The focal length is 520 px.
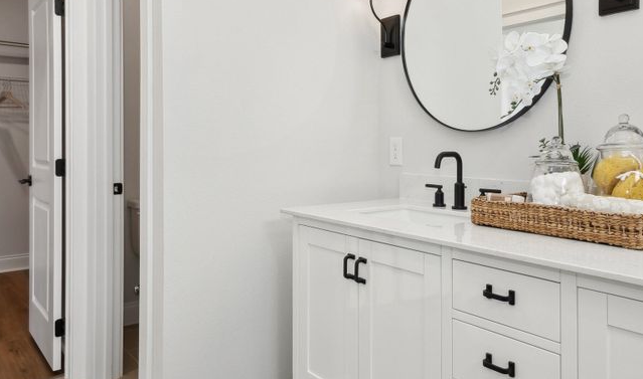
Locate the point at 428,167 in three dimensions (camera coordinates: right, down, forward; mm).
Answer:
(448, -93, 2118)

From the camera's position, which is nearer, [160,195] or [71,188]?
[160,195]

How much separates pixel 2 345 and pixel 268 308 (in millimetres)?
1983

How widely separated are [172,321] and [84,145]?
116cm

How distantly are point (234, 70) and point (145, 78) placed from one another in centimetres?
31

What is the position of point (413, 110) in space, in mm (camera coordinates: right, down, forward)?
(395, -340, 2169)

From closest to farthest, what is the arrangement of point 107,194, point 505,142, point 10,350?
point 505,142
point 107,194
point 10,350

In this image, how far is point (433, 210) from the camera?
6.22 ft

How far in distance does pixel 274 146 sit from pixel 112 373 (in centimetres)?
151

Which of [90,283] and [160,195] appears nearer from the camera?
[160,195]

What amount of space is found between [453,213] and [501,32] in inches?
26.0

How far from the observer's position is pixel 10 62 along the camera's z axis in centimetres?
474

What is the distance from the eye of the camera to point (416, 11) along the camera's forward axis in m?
2.11

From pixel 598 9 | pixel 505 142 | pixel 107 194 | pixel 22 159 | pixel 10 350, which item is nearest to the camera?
pixel 598 9

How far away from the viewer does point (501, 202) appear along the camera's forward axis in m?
1.40

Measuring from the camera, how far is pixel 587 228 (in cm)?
118

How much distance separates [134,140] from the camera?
3.46m

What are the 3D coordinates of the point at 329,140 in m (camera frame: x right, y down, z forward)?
(0.04, -0.21, 2.18)

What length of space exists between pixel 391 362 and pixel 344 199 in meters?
0.90

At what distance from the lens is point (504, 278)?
1127 mm

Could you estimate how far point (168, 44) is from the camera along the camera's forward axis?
176cm

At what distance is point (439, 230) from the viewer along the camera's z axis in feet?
4.62
